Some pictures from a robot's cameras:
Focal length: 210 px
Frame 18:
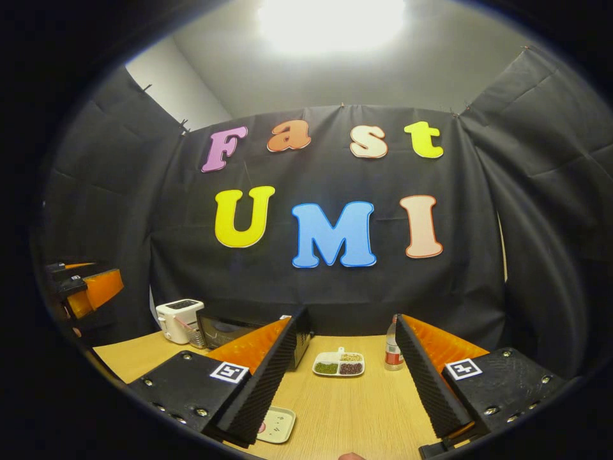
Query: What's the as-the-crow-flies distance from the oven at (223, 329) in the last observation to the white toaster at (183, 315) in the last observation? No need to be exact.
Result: About 21 centimetres
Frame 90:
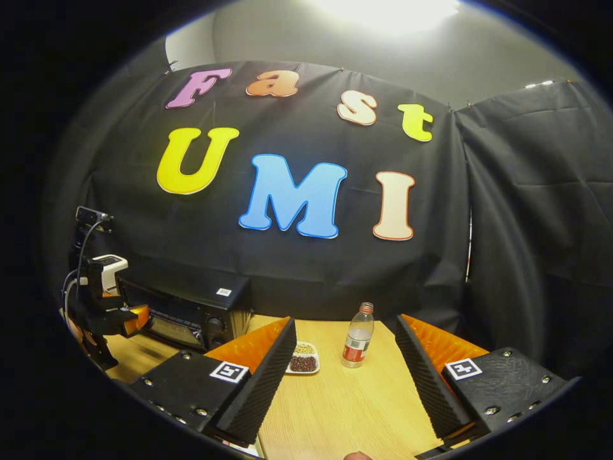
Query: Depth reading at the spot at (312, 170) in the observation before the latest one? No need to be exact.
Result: About 89 centimetres
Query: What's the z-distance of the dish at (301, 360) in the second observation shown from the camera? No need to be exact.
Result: About 41 centimetres
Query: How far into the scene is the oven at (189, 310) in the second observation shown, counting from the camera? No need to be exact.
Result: About 34 centimetres
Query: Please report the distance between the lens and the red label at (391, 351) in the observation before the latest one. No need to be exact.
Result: About 43 centimetres
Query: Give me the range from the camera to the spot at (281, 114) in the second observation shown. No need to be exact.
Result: About 68 centimetres
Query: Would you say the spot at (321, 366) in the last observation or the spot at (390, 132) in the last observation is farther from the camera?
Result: The spot at (390, 132) in the last observation
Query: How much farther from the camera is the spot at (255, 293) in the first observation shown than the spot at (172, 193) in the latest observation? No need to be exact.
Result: 20 centimetres
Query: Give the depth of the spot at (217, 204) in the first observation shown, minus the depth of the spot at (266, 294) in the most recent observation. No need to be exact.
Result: 31 centimetres
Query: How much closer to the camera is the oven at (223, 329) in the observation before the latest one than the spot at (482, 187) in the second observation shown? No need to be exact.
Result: 14 centimetres
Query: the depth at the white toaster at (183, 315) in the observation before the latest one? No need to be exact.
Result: About 58 centimetres
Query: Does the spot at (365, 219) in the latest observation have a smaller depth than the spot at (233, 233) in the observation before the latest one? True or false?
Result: True
